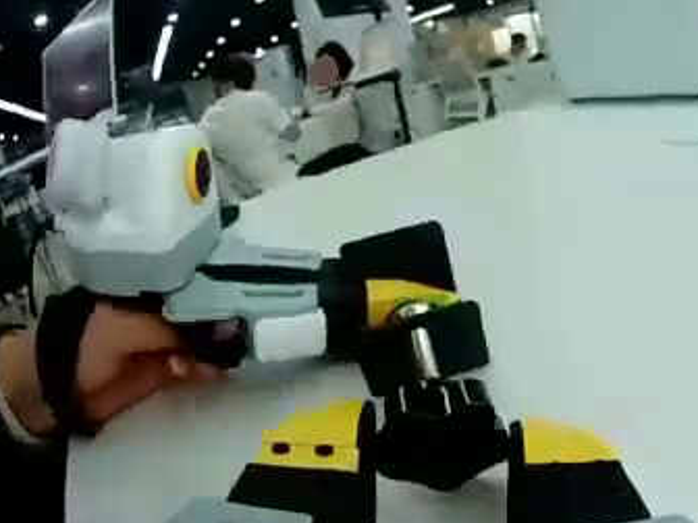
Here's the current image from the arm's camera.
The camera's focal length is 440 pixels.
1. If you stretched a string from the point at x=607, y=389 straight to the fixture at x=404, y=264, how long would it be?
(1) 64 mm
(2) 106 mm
2
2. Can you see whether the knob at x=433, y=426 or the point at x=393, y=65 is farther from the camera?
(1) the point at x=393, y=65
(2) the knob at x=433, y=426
1
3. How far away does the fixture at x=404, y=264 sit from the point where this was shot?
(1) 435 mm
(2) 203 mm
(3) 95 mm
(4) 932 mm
2
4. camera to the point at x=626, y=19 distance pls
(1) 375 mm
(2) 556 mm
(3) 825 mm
2
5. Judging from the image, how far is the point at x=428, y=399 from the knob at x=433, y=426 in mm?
8 mm
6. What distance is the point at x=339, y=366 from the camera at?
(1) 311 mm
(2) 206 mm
2
